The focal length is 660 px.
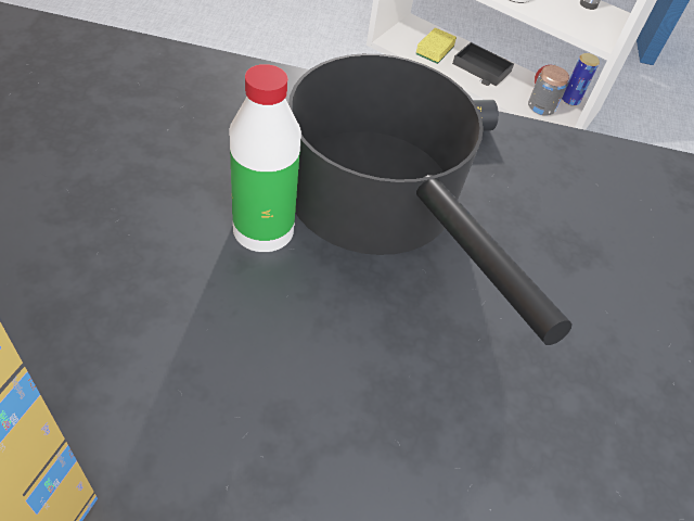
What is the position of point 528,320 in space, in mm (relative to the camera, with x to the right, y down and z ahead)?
(118, 39, 425)

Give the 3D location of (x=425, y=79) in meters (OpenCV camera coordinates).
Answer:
(0.075, -0.172, 0.623)

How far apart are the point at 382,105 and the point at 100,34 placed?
0.340 meters

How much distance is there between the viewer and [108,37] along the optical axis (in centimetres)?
74.2

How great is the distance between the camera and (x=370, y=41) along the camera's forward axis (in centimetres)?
183.5

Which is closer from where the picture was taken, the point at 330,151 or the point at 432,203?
the point at 432,203

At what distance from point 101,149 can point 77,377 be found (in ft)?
0.804

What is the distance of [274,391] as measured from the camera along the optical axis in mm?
496

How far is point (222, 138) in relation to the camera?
66.1 cm

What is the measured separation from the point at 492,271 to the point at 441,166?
0.234 metres

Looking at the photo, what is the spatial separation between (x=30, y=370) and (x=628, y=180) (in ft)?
1.948

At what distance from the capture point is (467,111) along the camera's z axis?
1.957ft

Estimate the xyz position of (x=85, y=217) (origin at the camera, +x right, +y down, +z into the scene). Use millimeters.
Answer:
(-230, -38, 579)

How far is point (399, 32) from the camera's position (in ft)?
6.171

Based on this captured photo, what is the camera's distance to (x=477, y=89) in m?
1.753

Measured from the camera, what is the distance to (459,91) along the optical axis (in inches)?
23.68

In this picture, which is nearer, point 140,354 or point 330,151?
point 140,354

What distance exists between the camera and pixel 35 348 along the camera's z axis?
1.627 feet

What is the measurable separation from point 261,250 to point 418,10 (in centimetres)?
163.5

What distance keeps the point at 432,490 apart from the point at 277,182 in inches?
10.08
